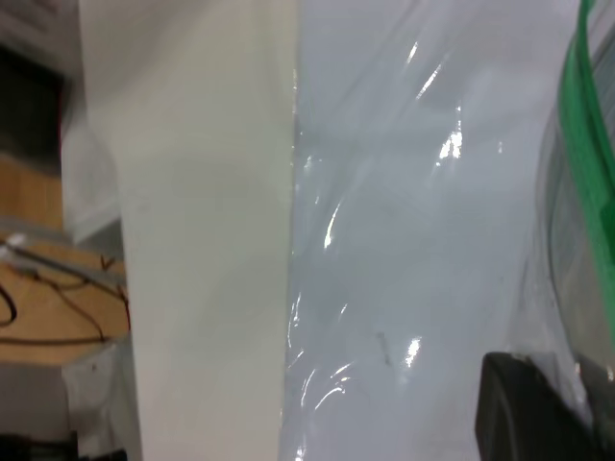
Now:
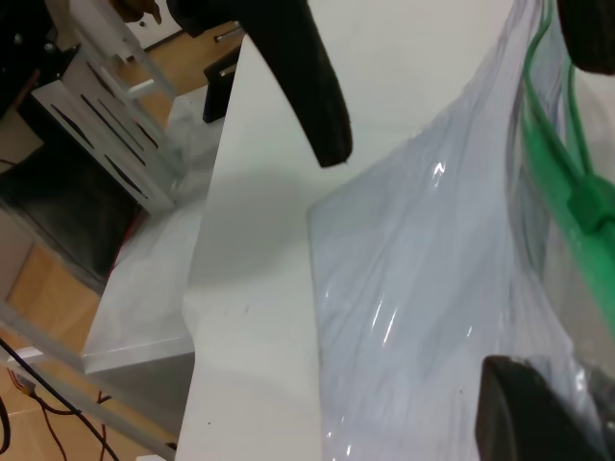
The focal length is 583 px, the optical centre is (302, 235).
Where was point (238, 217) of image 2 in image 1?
[117, 15]
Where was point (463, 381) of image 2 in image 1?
[340, 74]
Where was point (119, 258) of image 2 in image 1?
[63, 134]
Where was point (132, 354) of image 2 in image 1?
[109, 212]
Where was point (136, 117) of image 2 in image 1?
out of view
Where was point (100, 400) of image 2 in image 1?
[104, 266]
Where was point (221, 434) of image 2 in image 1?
[157, 213]
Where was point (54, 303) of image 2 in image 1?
[37, 202]
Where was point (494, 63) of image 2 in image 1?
out of view
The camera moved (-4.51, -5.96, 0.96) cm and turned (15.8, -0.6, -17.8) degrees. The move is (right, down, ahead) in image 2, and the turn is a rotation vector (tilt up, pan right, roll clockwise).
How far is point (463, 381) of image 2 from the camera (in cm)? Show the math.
Match in image 1: (340, 74)
Lens distortion: small
Corrected for the turn = (340, 74) rotated by (-15.8, 0.6, 17.8) degrees = (366, 256)
Disparity in y = 256 - 381 = -125 px
Pixels from centre = 256 - 235 = 21 px
Depth = (focal length * move down - pixels from centre * move ahead) / disparity = (583 * (-5.96) - 21 * 0.96) / (-125) = (-3474.68 - 20.16) / (-125) = -3494.84 / (-125) = 28.0 cm
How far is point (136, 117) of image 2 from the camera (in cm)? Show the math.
Match in image 1: out of view, so can't triangulate
Estimated depth ~ 121.2 cm
